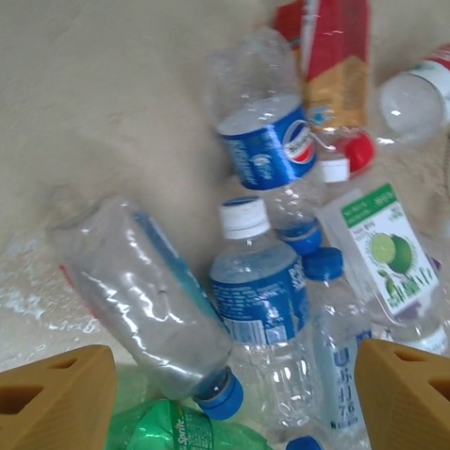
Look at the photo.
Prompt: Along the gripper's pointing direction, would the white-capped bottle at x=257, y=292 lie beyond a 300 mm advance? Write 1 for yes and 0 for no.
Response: 0

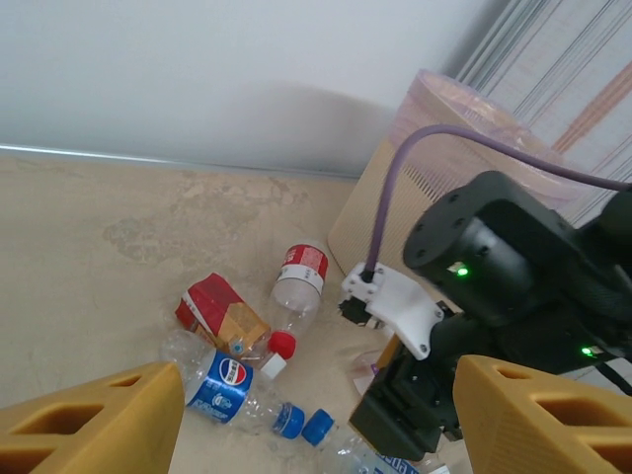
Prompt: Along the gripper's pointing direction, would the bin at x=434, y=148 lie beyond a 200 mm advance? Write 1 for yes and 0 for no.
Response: 1

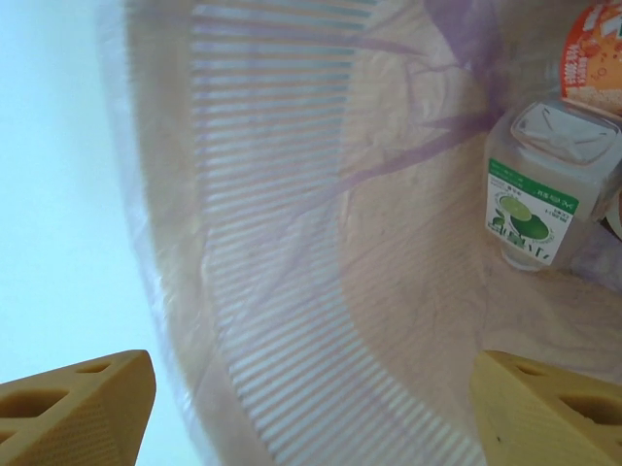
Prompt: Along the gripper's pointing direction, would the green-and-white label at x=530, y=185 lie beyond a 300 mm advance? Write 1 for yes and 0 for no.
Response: 0

